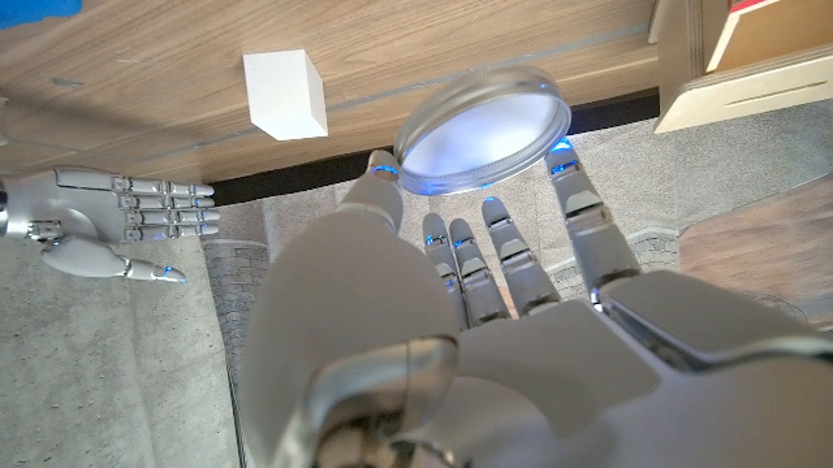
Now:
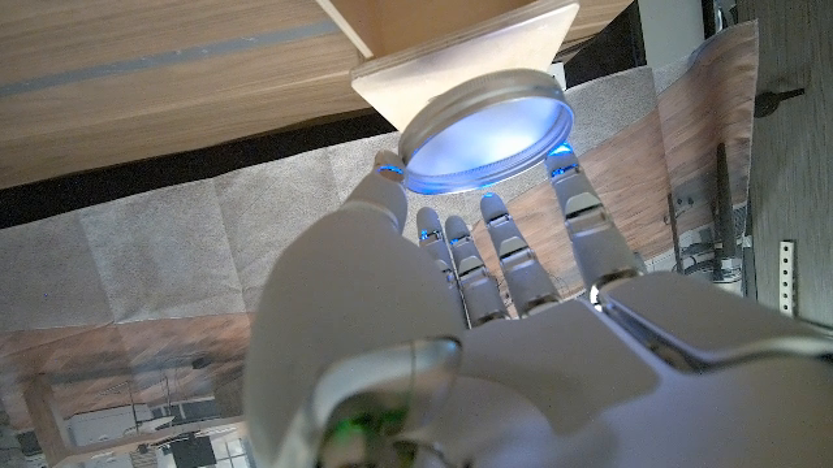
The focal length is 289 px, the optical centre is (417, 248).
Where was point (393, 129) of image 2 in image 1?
[598, 127]
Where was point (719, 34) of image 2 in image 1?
out of view
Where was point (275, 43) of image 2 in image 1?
[543, 56]
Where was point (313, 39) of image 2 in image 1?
[576, 50]
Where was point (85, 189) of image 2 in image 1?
[336, 169]
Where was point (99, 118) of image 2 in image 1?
[380, 119]
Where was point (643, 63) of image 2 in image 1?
out of view
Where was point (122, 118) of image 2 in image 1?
[392, 119]
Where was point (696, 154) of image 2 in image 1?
out of view
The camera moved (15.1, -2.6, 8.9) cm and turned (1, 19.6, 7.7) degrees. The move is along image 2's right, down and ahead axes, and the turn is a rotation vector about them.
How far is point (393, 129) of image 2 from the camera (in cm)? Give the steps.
Match in image 1: (598, 127)
Lens distortion: small, but non-square pixels can throw off triangulation
Depth ≈ 52.9 cm
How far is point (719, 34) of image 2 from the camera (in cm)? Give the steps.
Match in image 1: out of view, so can't triangulate
Depth ≈ 52.4 cm
